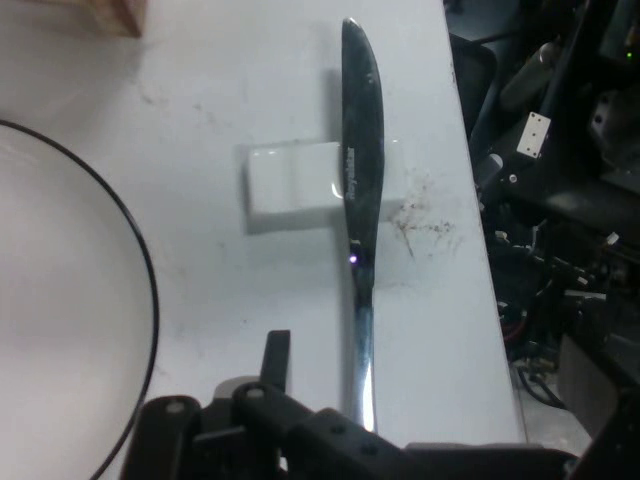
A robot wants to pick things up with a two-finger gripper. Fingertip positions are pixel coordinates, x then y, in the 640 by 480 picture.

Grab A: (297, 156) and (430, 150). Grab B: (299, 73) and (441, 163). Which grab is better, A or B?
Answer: B

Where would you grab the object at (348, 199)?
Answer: [[232, 183], [418, 180]]

